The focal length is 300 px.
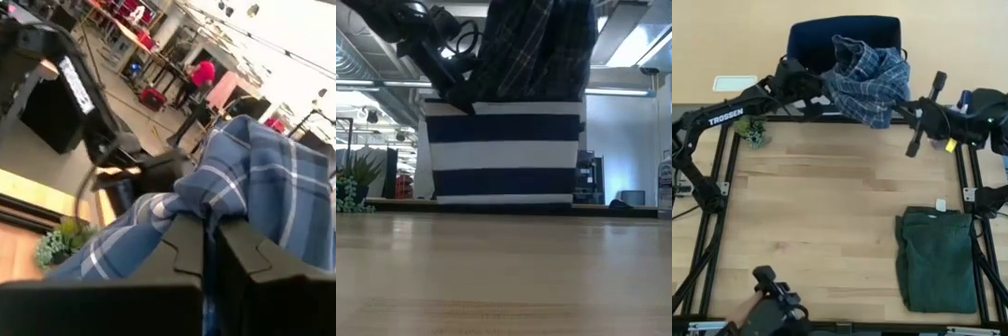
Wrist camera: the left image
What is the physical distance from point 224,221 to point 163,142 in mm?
4532

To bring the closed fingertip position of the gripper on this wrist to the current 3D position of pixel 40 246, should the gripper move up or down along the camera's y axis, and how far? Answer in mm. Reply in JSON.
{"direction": "down", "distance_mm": 155}

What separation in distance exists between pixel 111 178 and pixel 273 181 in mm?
370

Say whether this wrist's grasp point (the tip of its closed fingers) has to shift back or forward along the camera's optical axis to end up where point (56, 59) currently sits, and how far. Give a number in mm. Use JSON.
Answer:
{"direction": "forward", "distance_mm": 371}

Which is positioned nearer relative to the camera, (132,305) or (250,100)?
(132,305)

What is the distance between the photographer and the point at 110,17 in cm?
522.9

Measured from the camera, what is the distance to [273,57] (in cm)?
467.1

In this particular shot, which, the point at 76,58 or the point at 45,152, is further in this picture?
the point at 45,152

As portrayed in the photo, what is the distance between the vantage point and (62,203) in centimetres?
85.7

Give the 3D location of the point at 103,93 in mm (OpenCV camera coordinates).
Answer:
(-100, -115, 470)

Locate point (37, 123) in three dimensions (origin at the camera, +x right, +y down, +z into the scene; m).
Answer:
(-1.170, -0.399, 2.729)

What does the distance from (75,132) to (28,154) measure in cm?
42.6

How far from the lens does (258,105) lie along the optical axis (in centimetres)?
427.0

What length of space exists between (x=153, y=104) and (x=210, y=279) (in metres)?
5.57

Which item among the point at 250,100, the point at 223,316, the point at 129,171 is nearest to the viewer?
the point at 223,316

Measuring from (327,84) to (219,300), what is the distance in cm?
474.8

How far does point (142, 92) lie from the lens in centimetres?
548.6

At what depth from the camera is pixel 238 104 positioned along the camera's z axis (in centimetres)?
424.3

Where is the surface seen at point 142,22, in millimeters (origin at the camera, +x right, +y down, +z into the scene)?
(-432, -2549, 5316)

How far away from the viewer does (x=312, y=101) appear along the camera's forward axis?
4298 mm

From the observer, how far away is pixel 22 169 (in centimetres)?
227.9

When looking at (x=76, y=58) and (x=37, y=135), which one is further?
(x=37, y=135)

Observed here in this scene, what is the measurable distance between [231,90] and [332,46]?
1.40 meters

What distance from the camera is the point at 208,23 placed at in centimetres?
515.6

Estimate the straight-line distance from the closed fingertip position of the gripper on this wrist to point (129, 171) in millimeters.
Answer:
334

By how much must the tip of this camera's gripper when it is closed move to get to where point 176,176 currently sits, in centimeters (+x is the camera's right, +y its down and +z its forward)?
(0.0, -0.7, 29.2)

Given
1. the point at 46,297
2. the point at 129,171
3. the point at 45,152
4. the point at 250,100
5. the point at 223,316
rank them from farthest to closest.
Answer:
the point at 250,100 → the point at 45,152 → the point at 129,171 → the point at 223,316 → the point at 46,297
